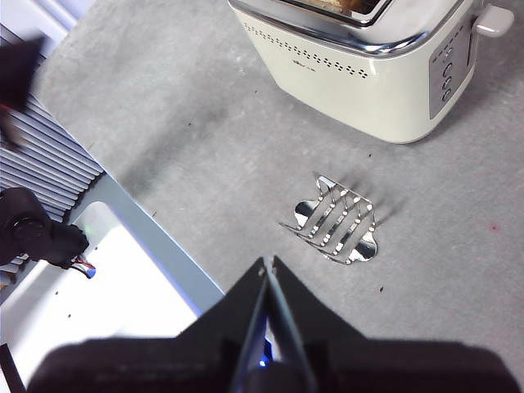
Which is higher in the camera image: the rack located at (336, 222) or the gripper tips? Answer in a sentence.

In the camera image, the rack located at (336, 222) appears higher than the gripper tips.

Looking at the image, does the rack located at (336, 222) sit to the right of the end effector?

Yes.

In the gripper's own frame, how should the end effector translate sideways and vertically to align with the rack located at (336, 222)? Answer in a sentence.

The in-plane displacement from the gripper axis to the rack located at (336, 222) amounts to 8.2 cm right and 12.1 cm down.

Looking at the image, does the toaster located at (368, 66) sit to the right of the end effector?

Yes.

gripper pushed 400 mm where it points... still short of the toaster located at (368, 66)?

No.

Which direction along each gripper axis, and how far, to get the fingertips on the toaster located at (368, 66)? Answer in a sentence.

Using the gripper's own axes, the move from the fingertips to the toaster located at (368, 66) is 8.6 cm right, 6.0 cm up and 23.5 cm forward.

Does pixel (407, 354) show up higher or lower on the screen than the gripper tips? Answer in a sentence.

In the 2D image, pixel (407, 354) appears lower than the gripper tips.

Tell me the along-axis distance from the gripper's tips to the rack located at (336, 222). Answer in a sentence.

Measured along the approach axis, the fingertips are short of the rack located at (336, 222) by 30.2 cm.

